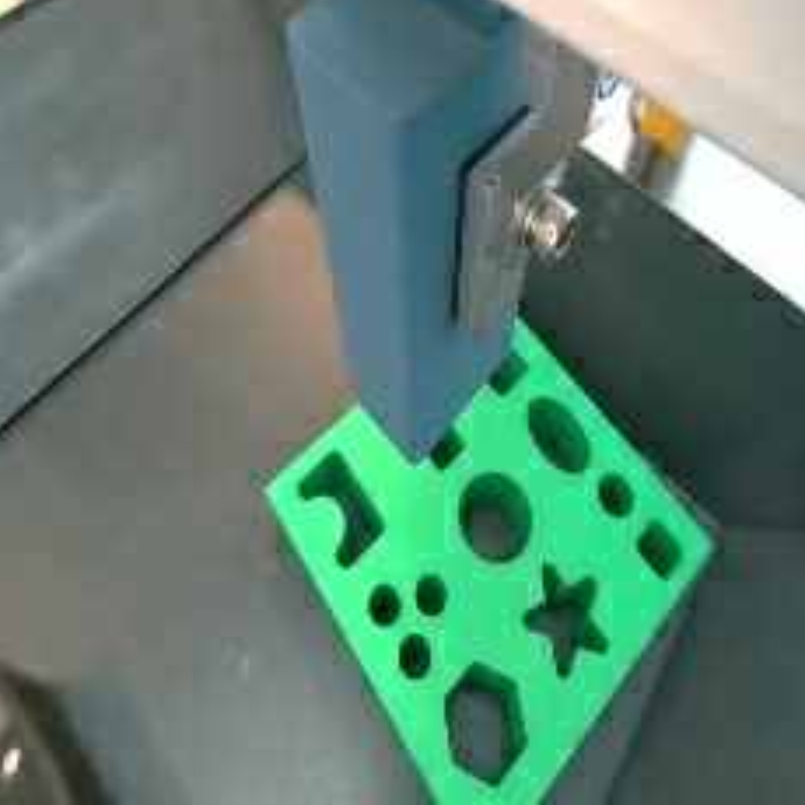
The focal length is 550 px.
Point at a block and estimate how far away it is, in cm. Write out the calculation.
Location: (495, 593)
Endpoints: (366, 671), (628, 450)
Size in the image = √((628 − 366)² + (671 − 450)²) = 343 px
Actual size ≈ 22.8 cm
Distance = focal length × actual size ÷ size in the image = 550 × 22.8 ÷ 343 = 36.6 cm
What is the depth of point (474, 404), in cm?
42.8
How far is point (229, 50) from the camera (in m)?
0.56
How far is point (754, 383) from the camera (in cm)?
38.6
